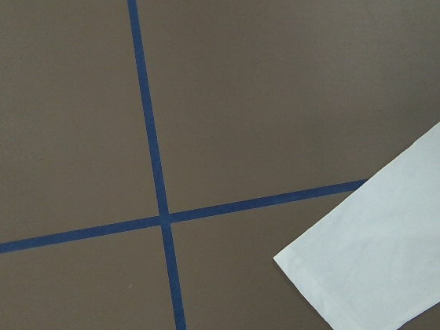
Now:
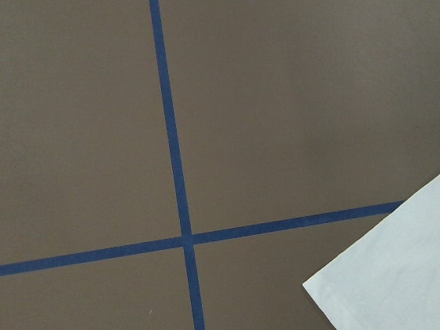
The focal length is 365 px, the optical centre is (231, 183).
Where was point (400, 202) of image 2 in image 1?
[365, 180]
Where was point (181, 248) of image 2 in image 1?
[159, 227]
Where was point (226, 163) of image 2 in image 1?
[200, 146]
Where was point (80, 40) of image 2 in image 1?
[62, 36]
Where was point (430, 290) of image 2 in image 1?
[394, 261]
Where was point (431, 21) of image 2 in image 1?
[391, 14]
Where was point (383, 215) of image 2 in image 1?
[348, 192]
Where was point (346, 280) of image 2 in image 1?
[315, 253]
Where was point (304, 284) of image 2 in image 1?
[275, 258]
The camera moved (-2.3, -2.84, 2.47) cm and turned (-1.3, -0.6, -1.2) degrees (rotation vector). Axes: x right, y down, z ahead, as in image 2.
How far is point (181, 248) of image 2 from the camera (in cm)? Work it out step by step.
Same point in image 1: (159, 227)
Lens distortion: small
Corrected for the turn = (159, 227) rotated by (1.3, 0.6, 1.2) degrees = (162, 217)
Shift in y = 217 - 248 = -31 px
Pixels from centre = 217 - 183 = 34 px
Depth = (focal length * move down - pixels from centre * move ahead) / shift = (365 * (-2.84) - 34 * 2.47) / (-31) = (-1036.6 - 83.98) / (-31) = -1120.58 / (-31) = 36.1 cm
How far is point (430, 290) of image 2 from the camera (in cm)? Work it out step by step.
Same point in image 1: (394, 261)
Lens distortion: small
Corrected for the turn = (394, 261) rotated by (1.3, 0.6, 1.2) degrees = (396, 256)
Shift in x = 396 - 430 = -34 px
Pixels from centre = 396 - 231 = 165 px
Depth = (focal length * move right - pixels from centre * move ahead) / shift = (365 * (-2.3) - 165 * 2.47) / (-34) = (-839.5 - 407.55) / (-34) = -1247.05 / (-34) = 36.7 cm
